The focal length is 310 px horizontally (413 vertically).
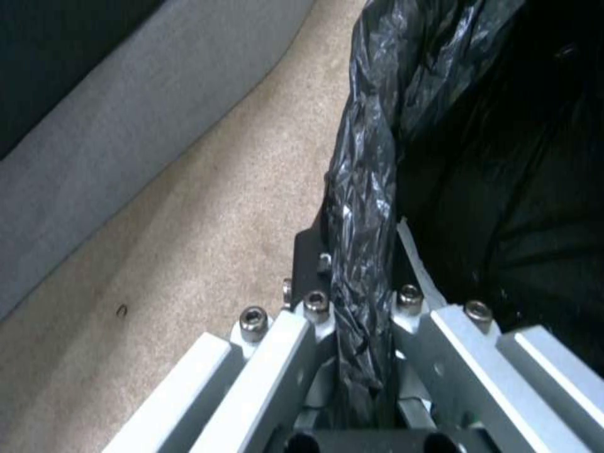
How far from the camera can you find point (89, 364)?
412 mm

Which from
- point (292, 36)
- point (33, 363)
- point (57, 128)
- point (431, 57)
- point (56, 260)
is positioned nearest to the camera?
point (431, 57)

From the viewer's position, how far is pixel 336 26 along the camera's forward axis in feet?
2.087

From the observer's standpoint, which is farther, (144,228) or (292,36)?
(292,36)

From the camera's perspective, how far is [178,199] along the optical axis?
50.5cm

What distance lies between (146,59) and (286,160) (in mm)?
226

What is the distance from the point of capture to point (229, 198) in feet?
1.614

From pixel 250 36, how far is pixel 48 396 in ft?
1.635

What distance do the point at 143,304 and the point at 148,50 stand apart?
0.263 m

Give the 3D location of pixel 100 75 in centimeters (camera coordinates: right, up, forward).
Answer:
(-25.0, 14.5, 37.8)

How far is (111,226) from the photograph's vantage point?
498 mm

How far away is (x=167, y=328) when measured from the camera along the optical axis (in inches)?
16.32

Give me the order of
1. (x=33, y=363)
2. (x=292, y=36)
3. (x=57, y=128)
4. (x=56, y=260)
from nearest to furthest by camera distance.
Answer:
1. (x=57, y=128)
2. (x=33, y=363)
3. (x=56, y=260)
4. (x=292, y=36)

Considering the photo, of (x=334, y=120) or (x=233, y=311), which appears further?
(x=334, y=120)

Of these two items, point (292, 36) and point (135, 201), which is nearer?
point (135, 201)

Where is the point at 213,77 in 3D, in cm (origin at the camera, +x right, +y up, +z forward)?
(-14.6, 19.1, 50.6)

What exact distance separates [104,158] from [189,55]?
0.549ft

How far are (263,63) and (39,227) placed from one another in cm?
40.8

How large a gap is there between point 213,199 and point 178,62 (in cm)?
16.0

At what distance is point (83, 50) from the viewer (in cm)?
34.1

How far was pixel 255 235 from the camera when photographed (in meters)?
0.458

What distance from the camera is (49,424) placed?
38.7 centimetres

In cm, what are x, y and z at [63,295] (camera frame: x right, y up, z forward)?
(-36.2, -7.4, 46.0)
